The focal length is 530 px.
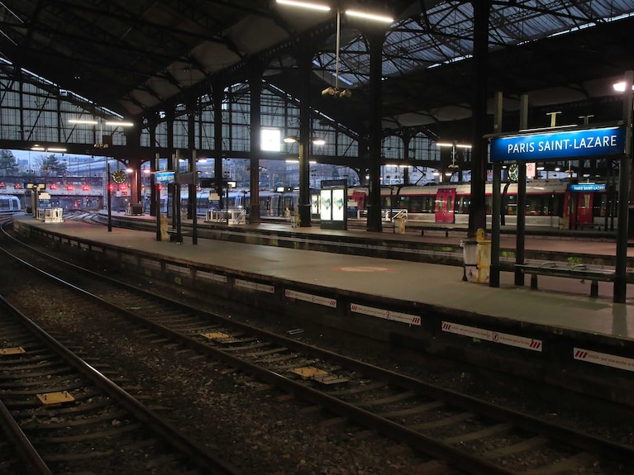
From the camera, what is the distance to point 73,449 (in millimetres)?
4839

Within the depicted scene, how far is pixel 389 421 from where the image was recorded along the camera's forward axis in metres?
5.10

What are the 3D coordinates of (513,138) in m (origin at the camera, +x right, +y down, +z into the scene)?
(3.21, -1.62, 8.77)

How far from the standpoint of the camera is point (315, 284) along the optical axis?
388 inches

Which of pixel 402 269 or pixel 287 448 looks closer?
pixel 287 448

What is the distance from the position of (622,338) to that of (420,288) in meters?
3.97

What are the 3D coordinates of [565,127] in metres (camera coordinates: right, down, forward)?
(3.62, -1.60, 7.82)

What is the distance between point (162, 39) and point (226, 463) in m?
31.2

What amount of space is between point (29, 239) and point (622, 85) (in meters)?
31.2

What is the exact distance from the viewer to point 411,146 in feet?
188

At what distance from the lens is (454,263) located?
46.2 ft

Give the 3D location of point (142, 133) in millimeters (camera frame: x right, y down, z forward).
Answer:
(-16628, -9926, 50666)

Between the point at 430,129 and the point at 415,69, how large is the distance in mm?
11815

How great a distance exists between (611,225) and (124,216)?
1494 inches

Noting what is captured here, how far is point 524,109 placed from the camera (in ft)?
30.5

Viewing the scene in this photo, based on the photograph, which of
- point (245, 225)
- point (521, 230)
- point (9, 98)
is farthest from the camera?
point (9, 98)

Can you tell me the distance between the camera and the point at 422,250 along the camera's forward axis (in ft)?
61.2

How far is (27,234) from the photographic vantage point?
34103 millimetres

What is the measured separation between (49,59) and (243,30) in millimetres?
20519

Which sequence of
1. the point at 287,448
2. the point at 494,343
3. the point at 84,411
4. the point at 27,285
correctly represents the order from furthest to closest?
the point at 27,285 → the point at 494,343 → the point at 84,411 → the point at 287,448

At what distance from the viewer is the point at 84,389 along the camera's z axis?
21.1 feet

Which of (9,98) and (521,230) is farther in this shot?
(9,98)

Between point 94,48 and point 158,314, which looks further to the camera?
point 94,48
